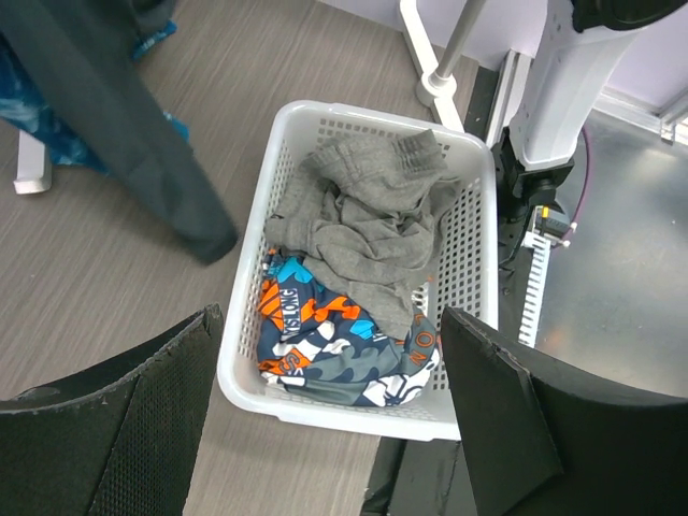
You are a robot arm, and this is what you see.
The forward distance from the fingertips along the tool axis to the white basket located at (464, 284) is 20.3 centimeters.
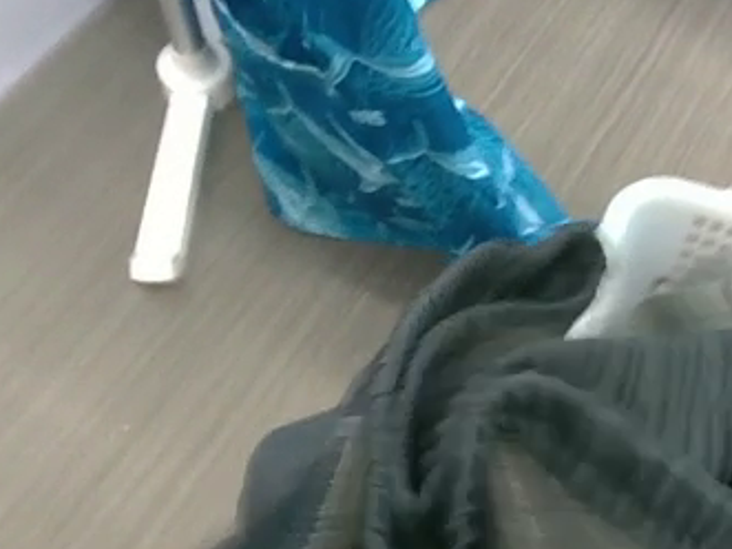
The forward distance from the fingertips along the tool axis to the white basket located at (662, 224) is 30.6 centimeters.
